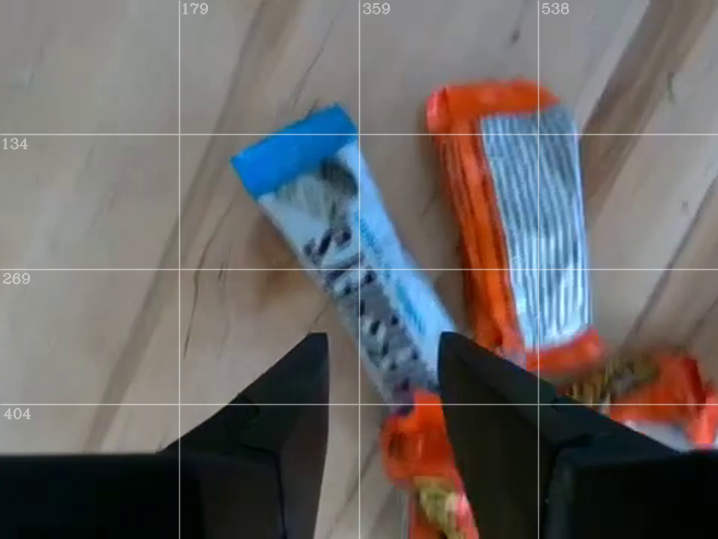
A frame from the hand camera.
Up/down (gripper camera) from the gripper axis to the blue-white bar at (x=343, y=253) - up
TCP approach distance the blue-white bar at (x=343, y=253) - 2.8 cm
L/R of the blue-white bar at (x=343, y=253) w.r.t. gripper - left
